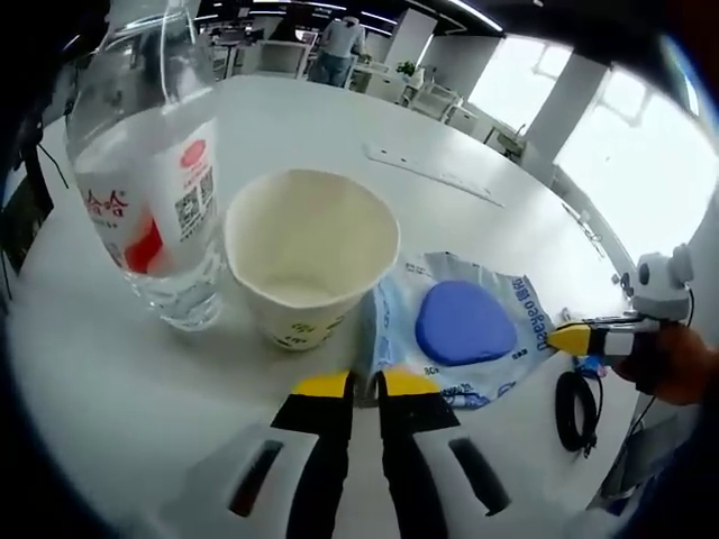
pixel (x=428, y=354) distance from lens - 147 mm
spatial distance pixel (x=428, y=354) to pixel (x=485, y=174) - 528 mm
camera depth of pixel (x=456, y=137) - 691 mm
camera-to-pixel (x=411, y=113) distance - 695 mm
pixel (x=552, y=219) camera distance - 570 mm
farther one between pixel (x=443, y=427) and pixel (x=485, y=174) - pixel (x=485, y=174)
point-to-point distance pixel (x=411, y=113)–pixel (x=456, y=137) - 177 mm
